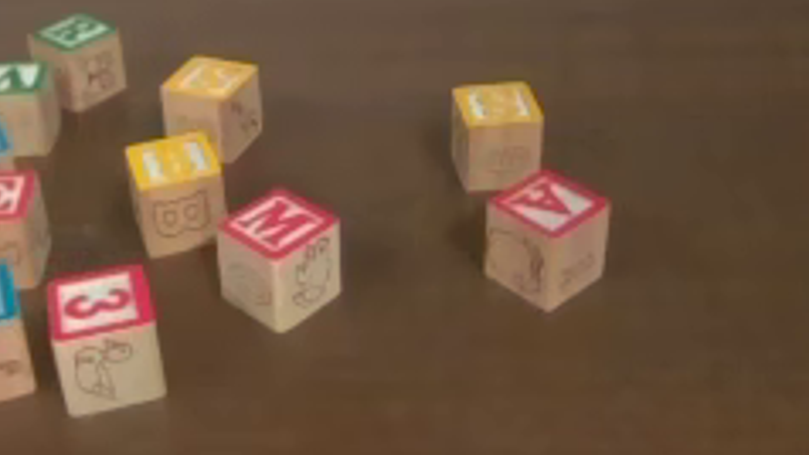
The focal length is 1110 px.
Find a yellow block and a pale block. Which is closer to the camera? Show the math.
Yellow block: pixel (175, 157), depth ≈ 40.2 cm
Pale block: pixel (545, 252), depth ≈ 36.0 cm
Comparison: 36.0 < 40.2
Answer: pale block
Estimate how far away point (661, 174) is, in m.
0.438
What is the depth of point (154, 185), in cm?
39.0
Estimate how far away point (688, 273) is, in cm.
38.4
